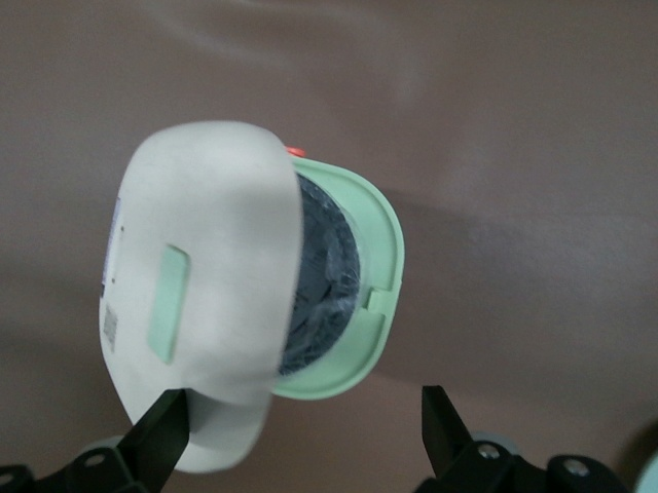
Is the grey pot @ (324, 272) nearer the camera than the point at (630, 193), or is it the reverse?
The grey pot @ (324, 272).
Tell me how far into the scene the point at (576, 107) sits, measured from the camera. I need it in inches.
Approximately 14.8 inches.
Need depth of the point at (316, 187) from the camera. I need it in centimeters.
Approximately 22.1 centimeters.
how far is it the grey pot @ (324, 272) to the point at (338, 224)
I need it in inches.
Approximately 1.1 inches.
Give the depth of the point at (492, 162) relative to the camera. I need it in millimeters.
Approximately 390 millimeters.
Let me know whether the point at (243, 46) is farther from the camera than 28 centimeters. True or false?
True.
